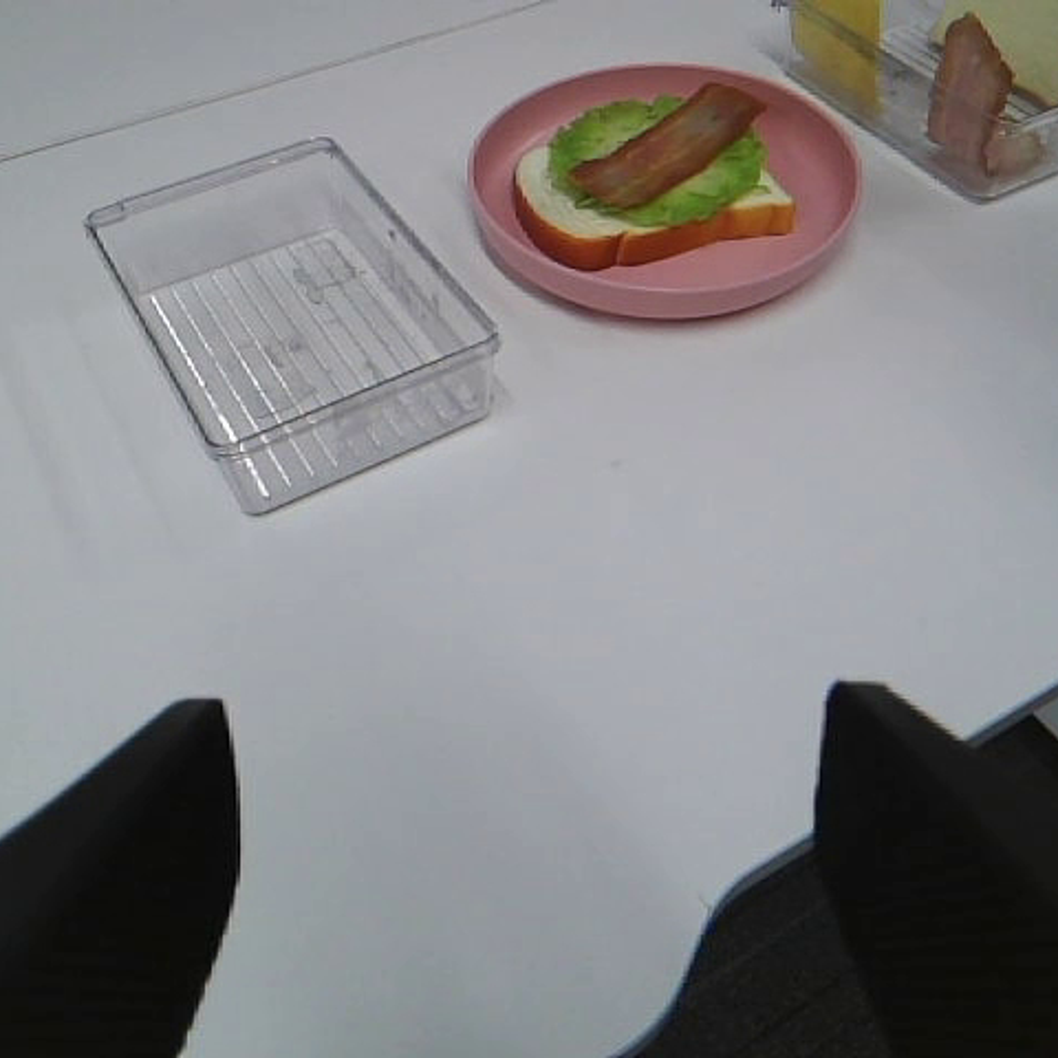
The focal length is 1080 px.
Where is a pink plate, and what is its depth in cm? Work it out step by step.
Pixel: (726, 276)
Endpoints: (472, 191), (858, 191)
Size in pixels = 858 − 472 = 386 px
Physical size ≈ 20.5 cm
Distance = focal length × physical size ÷ size in pixels = 1080 × 20.5 ÷ 386 = 57.4 cm
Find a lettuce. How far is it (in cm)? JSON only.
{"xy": [613, 122], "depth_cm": 61.7}
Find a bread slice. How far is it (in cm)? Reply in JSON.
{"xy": [589, 241], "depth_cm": 55.7}
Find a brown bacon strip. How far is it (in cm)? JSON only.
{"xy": [677, 148], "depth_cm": 58.8}
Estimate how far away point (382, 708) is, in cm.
40.6
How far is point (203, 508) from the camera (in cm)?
47.3
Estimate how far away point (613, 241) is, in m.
0.559
